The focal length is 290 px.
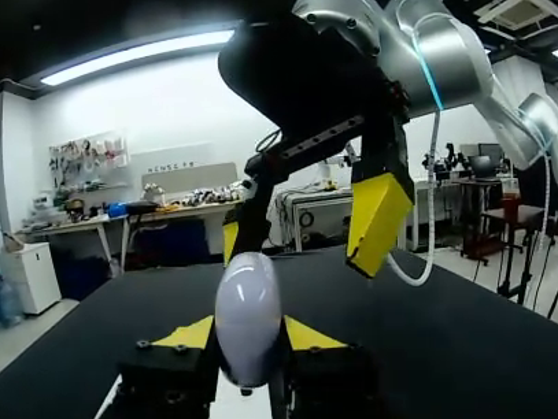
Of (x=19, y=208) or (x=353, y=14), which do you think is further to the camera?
(x=19, y=208)

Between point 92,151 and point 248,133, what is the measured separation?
1856mm

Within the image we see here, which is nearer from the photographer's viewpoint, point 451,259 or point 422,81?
point 422,81

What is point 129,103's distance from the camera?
2.862 meters

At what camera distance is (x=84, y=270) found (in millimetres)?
2290

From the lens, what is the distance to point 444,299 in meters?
0.361

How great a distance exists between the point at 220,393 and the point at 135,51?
3.083 metres

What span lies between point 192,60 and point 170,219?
1.844 m

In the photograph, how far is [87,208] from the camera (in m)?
2.862

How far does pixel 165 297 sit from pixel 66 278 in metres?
2.640

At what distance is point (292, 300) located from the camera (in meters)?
0.439

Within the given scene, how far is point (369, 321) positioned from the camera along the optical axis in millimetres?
348

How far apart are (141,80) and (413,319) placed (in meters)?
3.502

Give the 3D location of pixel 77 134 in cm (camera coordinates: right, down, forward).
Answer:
(-242.1, -92.2, 280.4)

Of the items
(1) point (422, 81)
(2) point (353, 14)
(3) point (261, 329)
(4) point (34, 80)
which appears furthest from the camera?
(4) point (34, 80)

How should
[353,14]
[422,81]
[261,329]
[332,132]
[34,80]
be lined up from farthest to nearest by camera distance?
1. [34,80]
2. [422,81]
3. [353,14]
4. [332,132]
5. [261,329]

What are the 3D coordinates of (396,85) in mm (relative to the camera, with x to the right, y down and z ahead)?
(68, -70, 144)

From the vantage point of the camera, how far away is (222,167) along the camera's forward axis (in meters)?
2.995

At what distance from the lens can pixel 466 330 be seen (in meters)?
0.271

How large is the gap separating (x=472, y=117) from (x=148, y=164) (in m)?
4.249

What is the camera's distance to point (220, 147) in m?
3.009

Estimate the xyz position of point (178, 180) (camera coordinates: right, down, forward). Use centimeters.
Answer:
(-106.6, -31.8, 295.6)

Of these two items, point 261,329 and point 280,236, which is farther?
point 280,236
